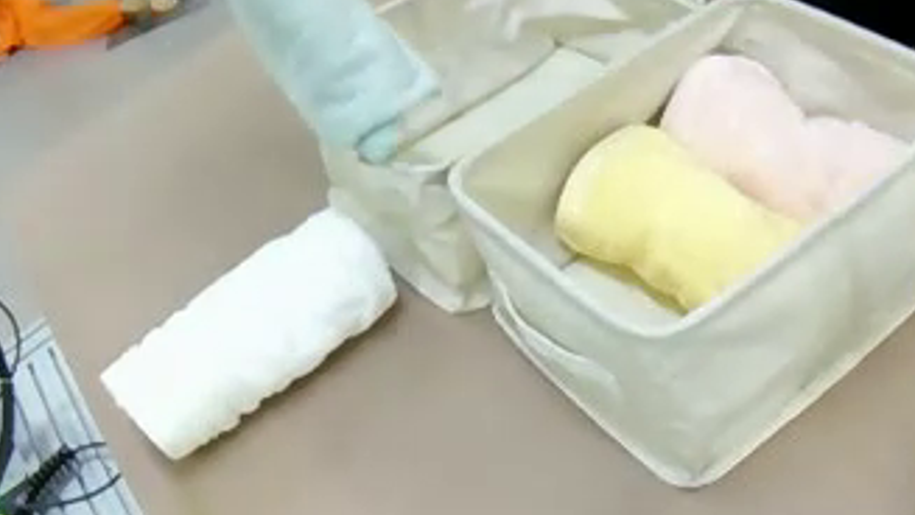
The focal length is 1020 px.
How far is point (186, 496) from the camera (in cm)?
69.0
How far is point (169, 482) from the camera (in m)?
0.701
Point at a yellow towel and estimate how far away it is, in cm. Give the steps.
Location: (647, 208)
Edge pixels: (637, 276), (708, 168)
Apparent size = sqrt((708 - 637)^2 + (276 - 168)^2) = 129 px
Physical size: about 8.4 cm
Distance from the camera = focal length * physical size / apparent size = 1020 * 8.4 / 129 = 66.4 cm
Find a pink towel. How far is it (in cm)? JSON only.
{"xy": [790, 160], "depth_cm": 64.8}
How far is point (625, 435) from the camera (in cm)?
61.4
